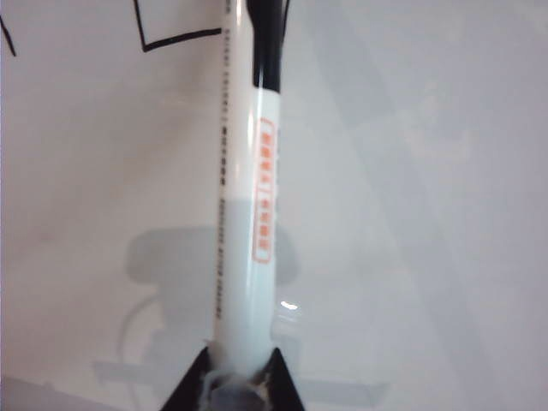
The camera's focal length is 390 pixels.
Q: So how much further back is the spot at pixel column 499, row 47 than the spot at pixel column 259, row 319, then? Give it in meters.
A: 0.225 m.
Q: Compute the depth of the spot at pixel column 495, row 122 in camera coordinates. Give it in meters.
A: 0.314 m.
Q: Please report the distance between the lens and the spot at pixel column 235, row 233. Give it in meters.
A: 0.087 m.
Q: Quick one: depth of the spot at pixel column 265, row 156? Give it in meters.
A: 0.087 m.
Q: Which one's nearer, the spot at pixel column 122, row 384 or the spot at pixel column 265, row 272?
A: The spot at pixel column 265, row 272.
